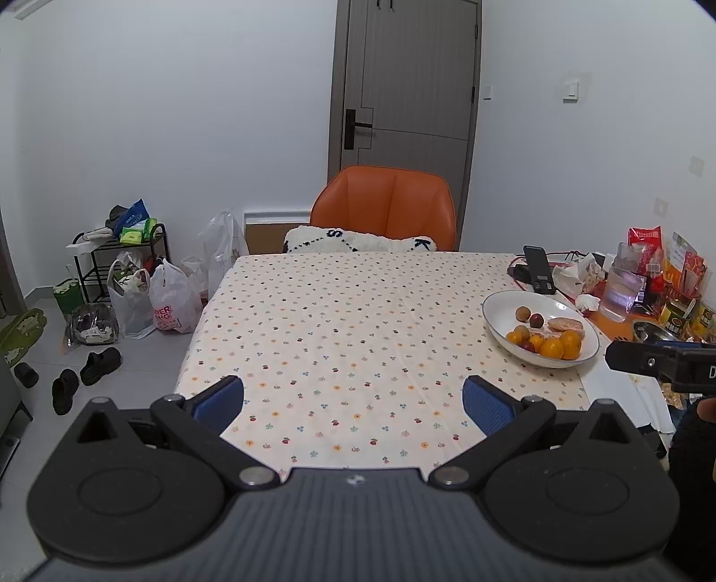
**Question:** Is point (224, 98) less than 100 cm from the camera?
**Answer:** No

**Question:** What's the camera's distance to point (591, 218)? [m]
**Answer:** 1.014 m

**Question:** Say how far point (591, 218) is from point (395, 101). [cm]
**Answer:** 125.1 cm

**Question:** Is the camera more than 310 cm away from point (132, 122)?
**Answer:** No

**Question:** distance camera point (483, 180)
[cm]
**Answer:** 177.6 cm

